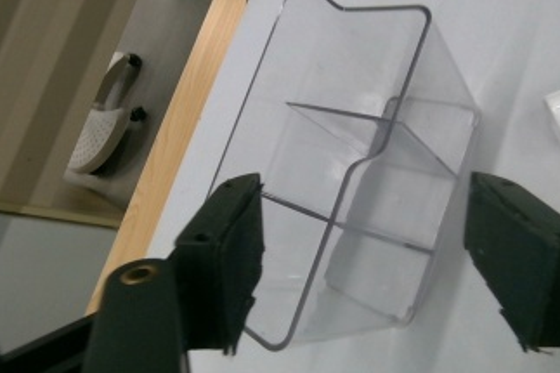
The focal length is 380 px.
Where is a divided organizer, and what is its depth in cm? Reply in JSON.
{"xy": [354, 125], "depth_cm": 16.1}
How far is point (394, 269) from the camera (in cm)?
16.5
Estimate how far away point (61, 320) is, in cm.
126.1
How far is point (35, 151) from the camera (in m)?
1.126
